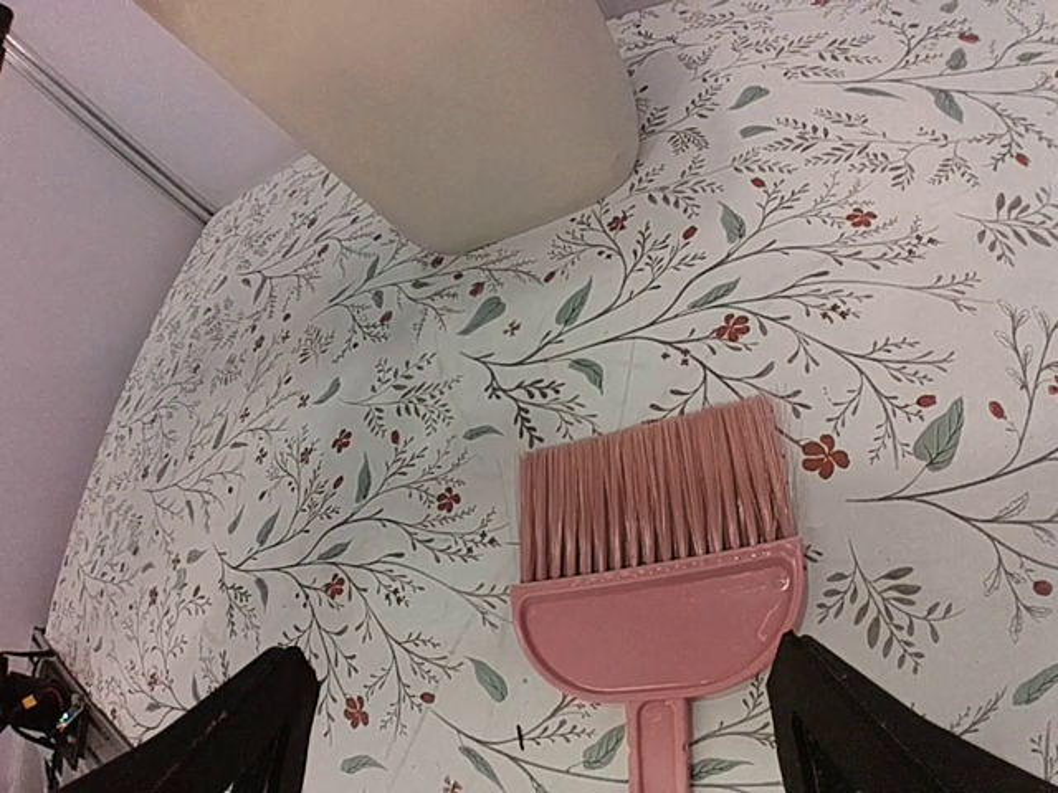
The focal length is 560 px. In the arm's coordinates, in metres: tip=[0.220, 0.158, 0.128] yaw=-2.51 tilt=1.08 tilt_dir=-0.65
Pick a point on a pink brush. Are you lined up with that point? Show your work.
Pink brush: at (657, 547)
Going straight down, the gripper lands at: (690, 686)
Gap right in the image ≈ -0.009 m
Gap up in the image ≈ 0.056 m
Image right, in the arm's axes = (cos(yaw), sin(yaw)) = (cos(-2.51), sin(-2.51)) = (-0.807, -0.590)
Image up, in the arm's axes = (-sin(yaw), cos(yaw)) = (0.590, -0.807)
Move = gap right × image right + gap up × image up = -0.009 × (-0.807, -0.590) + 0.056 × (0.590, -0.807) = (0.040, -0.040) m
Target = tip + move = (0.220, 0.158) + (0.040, -0.040) = (0.260, 0.118) m
Length of the move = √(0.040² + (-0.040)²) = 0.057 m
Lined up (within 0.02 m)? 0.057 ≥ 0.02, so no
